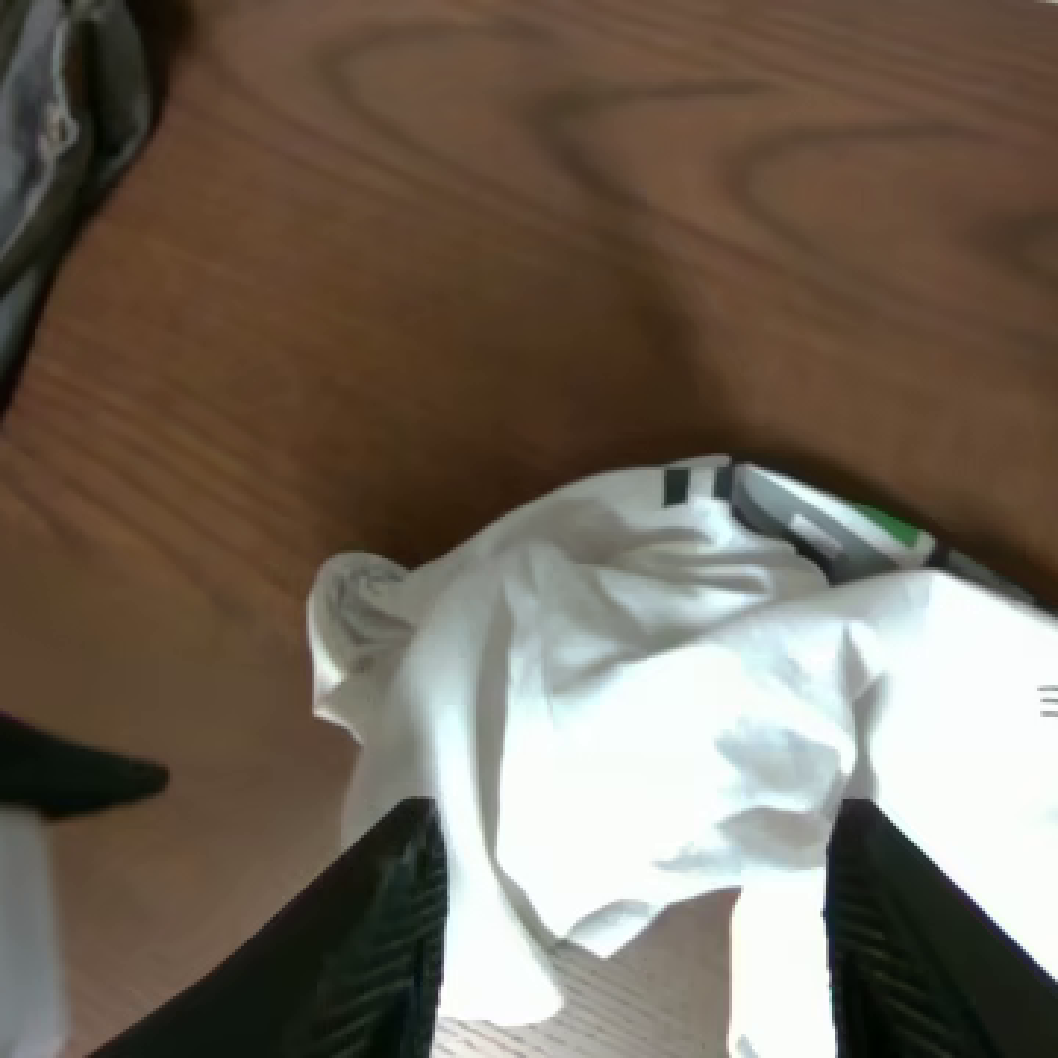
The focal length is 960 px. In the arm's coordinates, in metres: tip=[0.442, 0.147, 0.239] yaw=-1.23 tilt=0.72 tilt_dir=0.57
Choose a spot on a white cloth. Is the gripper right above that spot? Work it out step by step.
White cloth: pixel (662, 671)
Going straight down, the gripper lands at: (768, 816)
Offset right in the image ~ -0.027 m
Offset up in the image ~ 0.039 m
Image right, in the arm's axes = (cos(yaw), sin(yaw)) = (cos(-1.23), sin(-1.23)) = (0.334, -0.942)
Image up, in the arm's axes = (-sin(yaw), cos(yaw)) = (0.942, 0.334)
Move = offset right * image right + offset up * image up = -0.027 * (0.334, -0.942) + 0.039 * (0.942, 0.334) = (0.028, 0.038) m
Goal = tip + move = (0.442, 0.147) + (0.028, 0.038) = (0.470, 0.185) m
Distance to move = sqrt(0.028**2 + 0.038**2) = 0.047 m
Lined up (within 0.02 m)? 0.047 >= 0.02, so no
